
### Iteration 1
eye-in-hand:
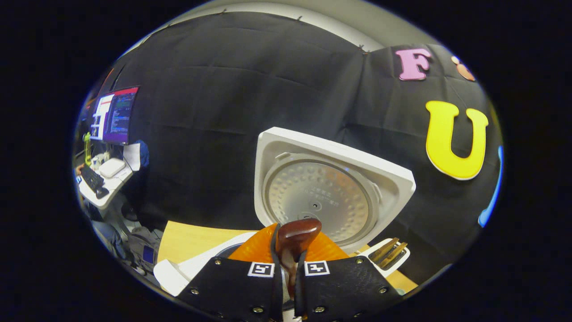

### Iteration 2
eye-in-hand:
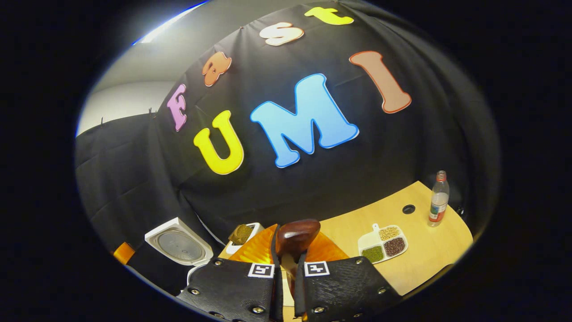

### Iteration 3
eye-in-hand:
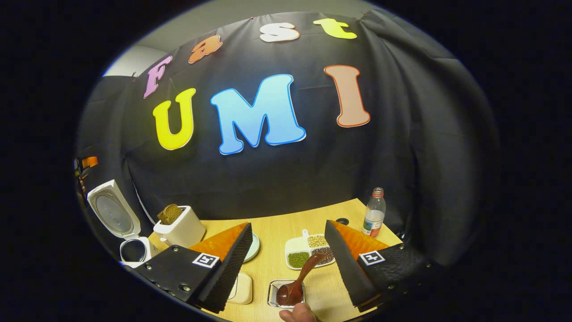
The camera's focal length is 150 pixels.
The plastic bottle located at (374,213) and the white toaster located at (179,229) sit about 599 millimetres from each other.
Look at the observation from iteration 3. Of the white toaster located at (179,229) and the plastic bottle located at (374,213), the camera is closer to the plastic bottle.
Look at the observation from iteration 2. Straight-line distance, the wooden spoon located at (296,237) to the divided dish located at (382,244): 424 millimetres.
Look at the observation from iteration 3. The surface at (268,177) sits 516 millimetres from the camera.
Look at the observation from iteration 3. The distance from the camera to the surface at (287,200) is 545 millimetres.
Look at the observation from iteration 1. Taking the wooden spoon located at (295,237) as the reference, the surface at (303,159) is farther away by 99 millimetres.
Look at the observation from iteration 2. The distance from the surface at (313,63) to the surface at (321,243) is 567 millimetres.
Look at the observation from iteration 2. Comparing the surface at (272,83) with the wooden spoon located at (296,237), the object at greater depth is the surface at (272,83).
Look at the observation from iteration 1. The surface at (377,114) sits 508 millimetres from the camera.
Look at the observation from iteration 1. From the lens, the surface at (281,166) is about 199 millimetres away.
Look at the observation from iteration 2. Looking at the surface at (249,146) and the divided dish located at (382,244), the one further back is the surface at (249,146).
